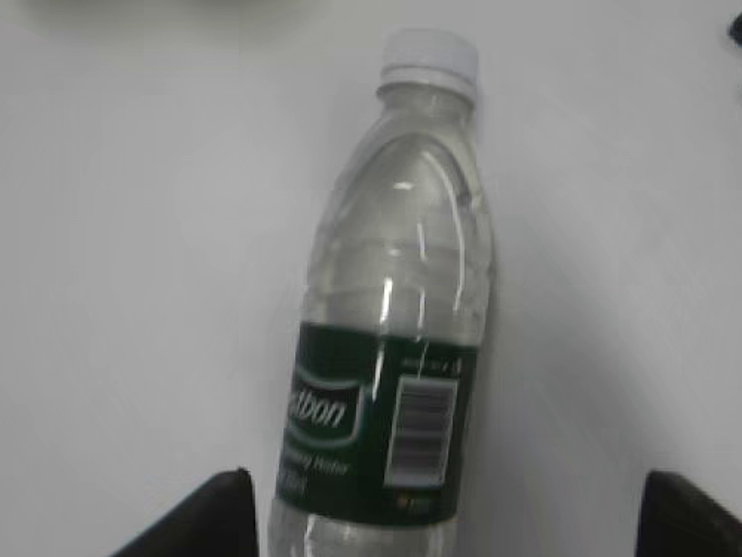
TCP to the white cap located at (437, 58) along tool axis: 16 cm
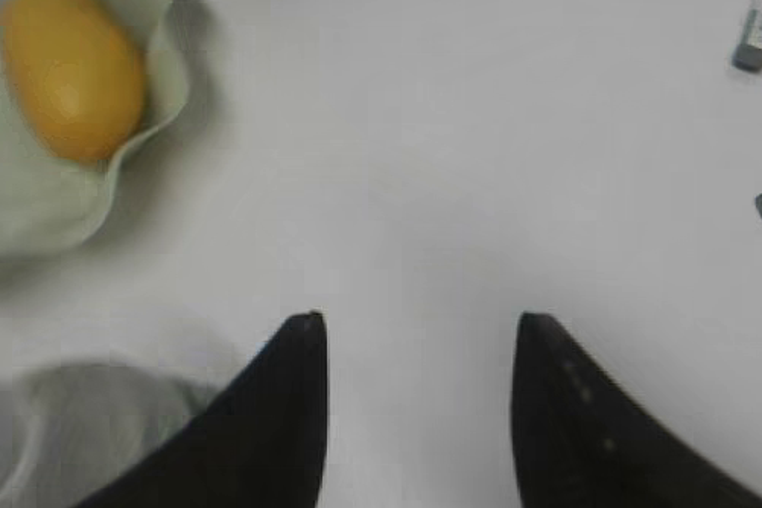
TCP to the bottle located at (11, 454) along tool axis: 6 cm
